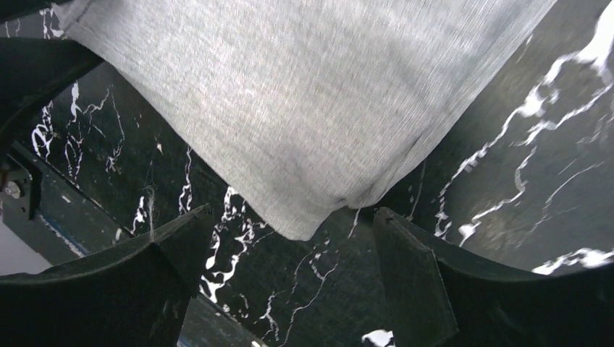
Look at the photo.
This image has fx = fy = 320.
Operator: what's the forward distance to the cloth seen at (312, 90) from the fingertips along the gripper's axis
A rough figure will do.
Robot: Around 0.07 meters to go.
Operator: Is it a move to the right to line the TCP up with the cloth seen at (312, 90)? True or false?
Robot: True
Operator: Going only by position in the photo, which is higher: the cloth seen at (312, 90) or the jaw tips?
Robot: In the photo, the cloth seen at (312, 90) appears higher than the jaw tips.
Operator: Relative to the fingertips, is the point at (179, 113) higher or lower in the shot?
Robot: In the shot, the point at (179, 113) appears higher than the fingertips.
